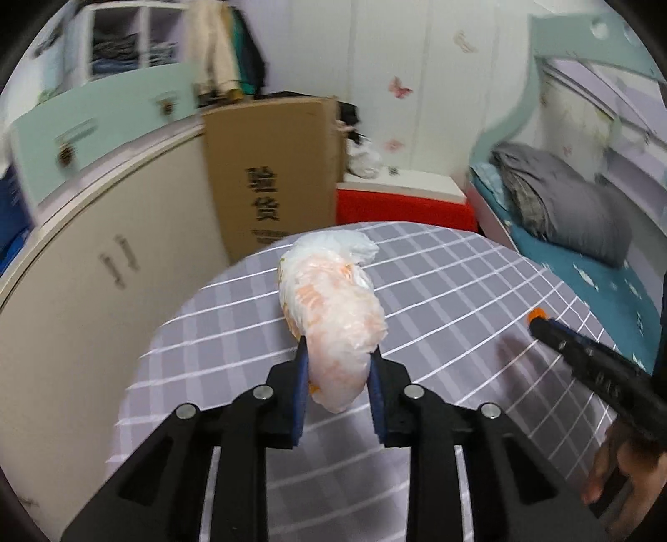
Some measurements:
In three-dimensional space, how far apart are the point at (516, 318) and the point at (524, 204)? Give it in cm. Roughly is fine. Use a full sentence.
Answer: The point at (516, 318) and the point at (524, 204) sit about 93 centimeters from each other.
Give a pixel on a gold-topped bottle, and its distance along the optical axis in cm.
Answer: The camera can't see the gold-topped bottle from here.
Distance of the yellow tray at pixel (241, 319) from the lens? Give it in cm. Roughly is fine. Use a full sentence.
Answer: I can't tell, because I don't see any yellow tray.
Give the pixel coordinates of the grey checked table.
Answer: (458, 283)
